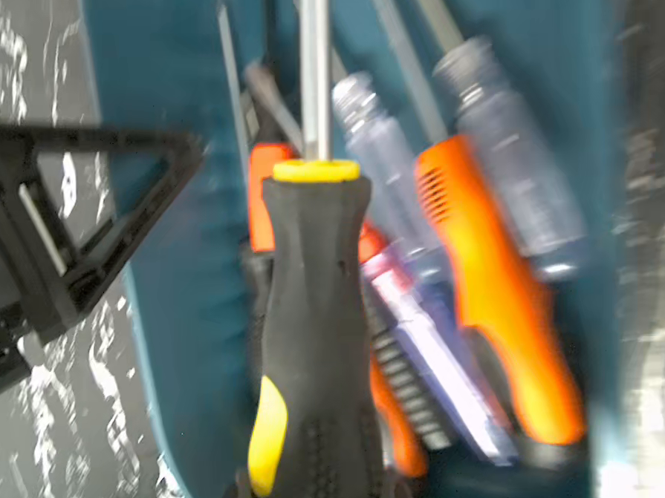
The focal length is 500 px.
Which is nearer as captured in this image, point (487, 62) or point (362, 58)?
point (487, 62)

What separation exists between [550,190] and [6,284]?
6.41 inches

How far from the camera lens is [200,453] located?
0.215m

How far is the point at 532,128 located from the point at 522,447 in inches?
4.04

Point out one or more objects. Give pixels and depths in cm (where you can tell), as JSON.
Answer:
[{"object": "storage box", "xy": [158, 3], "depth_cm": 18.8}, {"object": "black-and-yellow screwdriver", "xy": [311, 311]}]

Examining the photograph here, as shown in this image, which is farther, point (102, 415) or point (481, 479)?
point (102, 415)

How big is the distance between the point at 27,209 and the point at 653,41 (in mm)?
194

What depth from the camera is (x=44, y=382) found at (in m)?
0.373

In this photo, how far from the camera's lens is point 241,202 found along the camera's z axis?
231mm

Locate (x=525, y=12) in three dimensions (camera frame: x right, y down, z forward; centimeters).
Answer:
(6.5, -7.5, 16.6)

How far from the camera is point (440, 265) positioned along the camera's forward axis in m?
0.179

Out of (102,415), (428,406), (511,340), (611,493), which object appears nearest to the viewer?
(611,493)

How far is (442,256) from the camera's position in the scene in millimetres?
177

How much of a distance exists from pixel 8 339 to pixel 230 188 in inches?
4.49

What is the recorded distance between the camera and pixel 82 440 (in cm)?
36.3

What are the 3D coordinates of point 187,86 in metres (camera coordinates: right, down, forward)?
(-0.061, -0.063, 0.203)

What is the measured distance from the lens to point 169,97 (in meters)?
0.197

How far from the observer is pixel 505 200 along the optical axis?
166 millimetres
